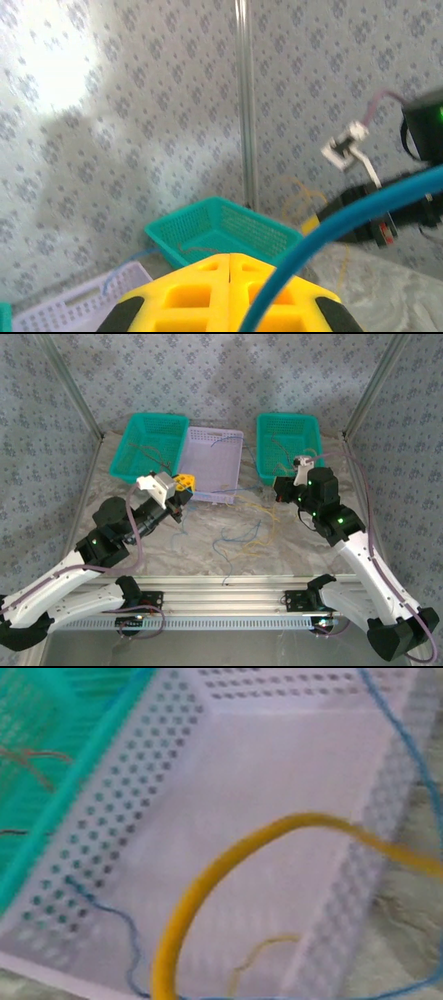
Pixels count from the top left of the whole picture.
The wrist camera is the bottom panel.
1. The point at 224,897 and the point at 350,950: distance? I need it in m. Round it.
0.12 metres.
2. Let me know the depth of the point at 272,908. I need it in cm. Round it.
47 centimetres.
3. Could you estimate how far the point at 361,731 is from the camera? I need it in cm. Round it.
54 centimetres.
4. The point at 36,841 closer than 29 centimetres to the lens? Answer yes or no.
No.
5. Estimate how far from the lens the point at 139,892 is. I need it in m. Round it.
0.55 metres.
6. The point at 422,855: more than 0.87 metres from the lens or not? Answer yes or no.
No.
